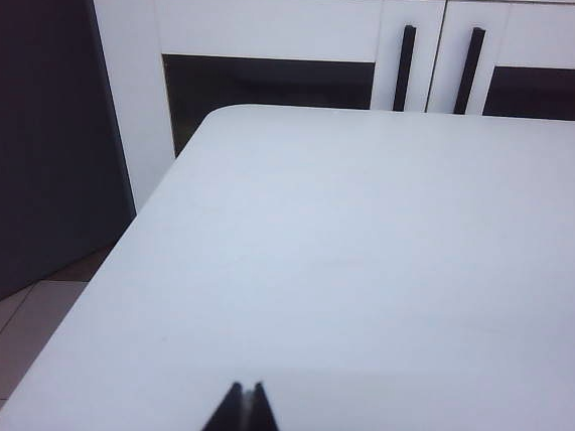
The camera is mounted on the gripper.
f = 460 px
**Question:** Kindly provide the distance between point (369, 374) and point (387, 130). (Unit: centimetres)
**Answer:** Straight line: 32.0 cm.

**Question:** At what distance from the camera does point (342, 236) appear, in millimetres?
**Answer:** The depth is 325 mm.

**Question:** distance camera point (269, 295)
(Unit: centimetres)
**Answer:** It's roughly 27.2 cm from the lens.

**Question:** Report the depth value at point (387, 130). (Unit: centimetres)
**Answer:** Approximately 48.9 cm.

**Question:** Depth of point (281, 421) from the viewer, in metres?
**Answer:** I'd estimate 0.203 m.

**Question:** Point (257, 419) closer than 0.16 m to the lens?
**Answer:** Yes.

